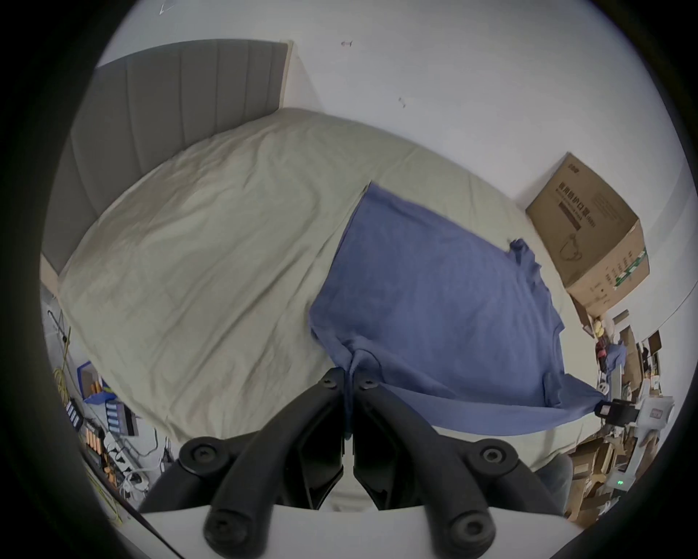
From the viewpoint of this photo, the spot at (376,288) is 11.6 in away.
Checking the spot at (190,317) against the spot at (524,333), the farther from the camera turns out to be the spot at (524,333).
The spot at (216,237) and the spot at (258,322) sit about 6.3 in from each other.
